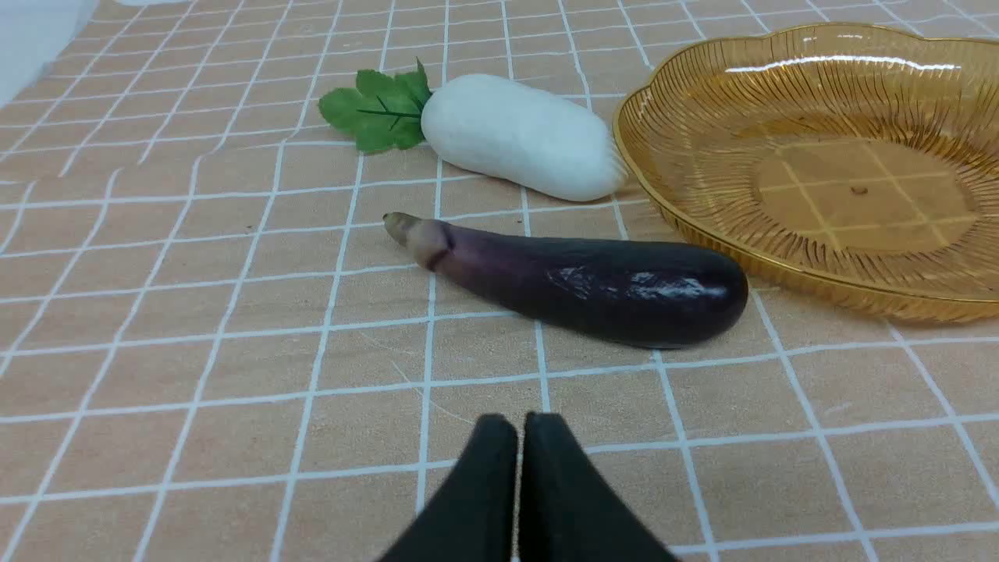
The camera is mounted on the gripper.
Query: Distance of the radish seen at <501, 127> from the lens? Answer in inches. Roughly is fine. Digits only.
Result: 15
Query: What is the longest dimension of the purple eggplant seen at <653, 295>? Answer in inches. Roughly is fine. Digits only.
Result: 6
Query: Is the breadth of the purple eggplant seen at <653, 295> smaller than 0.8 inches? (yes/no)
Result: no
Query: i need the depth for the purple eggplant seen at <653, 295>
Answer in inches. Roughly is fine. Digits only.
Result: 11
